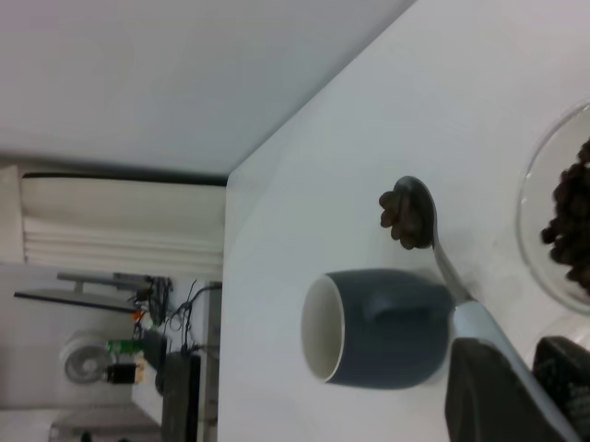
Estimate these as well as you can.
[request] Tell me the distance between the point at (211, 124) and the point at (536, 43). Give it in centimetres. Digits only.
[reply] 51
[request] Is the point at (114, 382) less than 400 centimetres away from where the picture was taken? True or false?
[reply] true
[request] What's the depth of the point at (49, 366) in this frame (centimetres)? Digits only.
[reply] 267
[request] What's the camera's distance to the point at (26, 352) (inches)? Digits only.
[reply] 104
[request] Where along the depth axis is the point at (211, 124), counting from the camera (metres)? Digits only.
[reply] 0.79
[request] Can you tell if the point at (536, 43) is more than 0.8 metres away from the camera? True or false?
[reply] false
